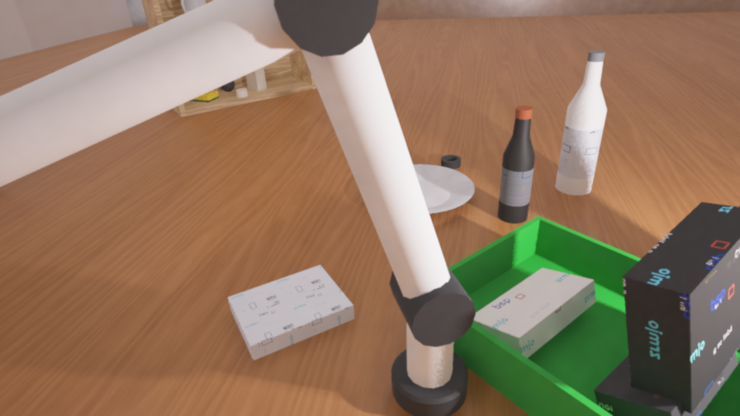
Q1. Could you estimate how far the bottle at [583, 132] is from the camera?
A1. 38.7 inches

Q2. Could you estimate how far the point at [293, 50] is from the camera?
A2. 14.5 inches

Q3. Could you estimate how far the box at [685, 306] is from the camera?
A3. 17.6 inches

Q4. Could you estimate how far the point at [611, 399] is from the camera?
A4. 21.3 inches

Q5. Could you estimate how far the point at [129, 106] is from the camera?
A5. 13.6 inches

